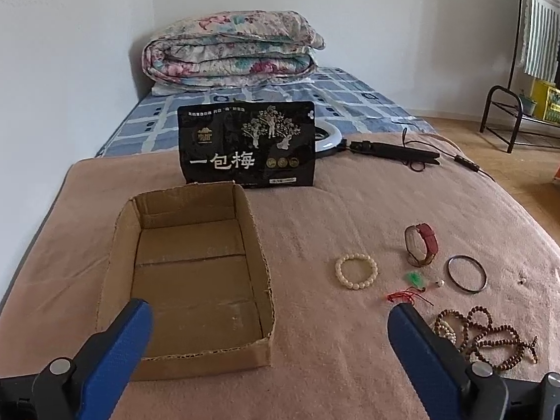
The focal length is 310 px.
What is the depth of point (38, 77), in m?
0.442
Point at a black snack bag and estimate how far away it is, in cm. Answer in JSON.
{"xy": [247, 143], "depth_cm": 51.6}
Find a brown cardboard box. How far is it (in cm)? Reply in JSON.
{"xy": [187, 251], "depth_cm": 41.3}
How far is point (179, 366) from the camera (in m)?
0.246
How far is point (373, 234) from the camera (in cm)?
44.4
